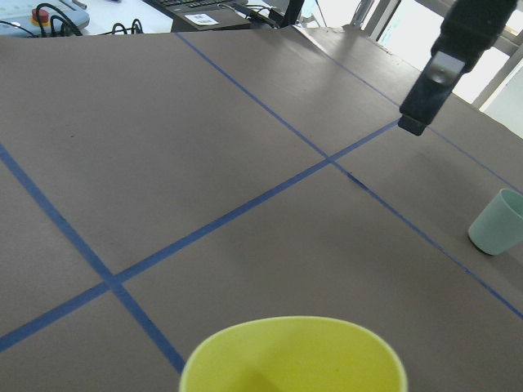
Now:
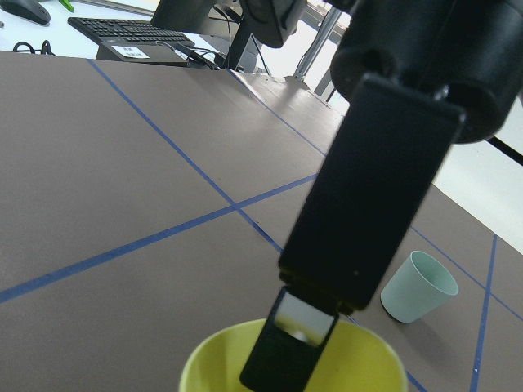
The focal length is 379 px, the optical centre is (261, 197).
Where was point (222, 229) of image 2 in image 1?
[324, 181]
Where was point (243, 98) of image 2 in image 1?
[310, 53]
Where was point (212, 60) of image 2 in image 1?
[267, 16]
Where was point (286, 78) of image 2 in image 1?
[344, 27]
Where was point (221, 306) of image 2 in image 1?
[338, 245]
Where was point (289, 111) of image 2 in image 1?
[354, 61]
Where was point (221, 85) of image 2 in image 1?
[288, 43]
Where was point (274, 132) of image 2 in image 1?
[346, 85]
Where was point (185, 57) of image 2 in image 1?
[246, 17]
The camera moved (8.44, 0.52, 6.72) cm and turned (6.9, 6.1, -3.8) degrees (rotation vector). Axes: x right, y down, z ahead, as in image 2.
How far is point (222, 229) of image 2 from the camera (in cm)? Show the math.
Match in image 1: (324, 181)
Lens distortion: small
Corrected for the turn = (324, 181) rotated by (-6.9, -6.1, 3.8) degrees = (283, 229)
Parallax in x = 283 - 222 = 61 px
Pixels from centre = 283 - 261 = 22 px
Depth = (focal length * move right - pixels from centre * move ahead) / parallax = (379 * 8.44 - 22 * 6.72) / 61 = (3198.76 - 147.84) / 61 = 3050.92 / 61 = 50.0 cm
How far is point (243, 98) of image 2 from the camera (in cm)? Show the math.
Match in image 1: (310, 53)
Lens distortion: small
Corrected for the turn = (310, 53) rotated by (-6.9, -6.1, 3.8) degrees = (276, 106)
Parallax in x = 276 - 243 = 33 px
Pixels from centre = 276 - 261 = 15 px
Depth = (focal length * move right - pixels from centre * move ahead) / parallax = (379 * 8.44 - 15 * 6.72) / 33 = (3198.76 - 100.8) / 33 = 3097.96 / 33 = 93.9 cm
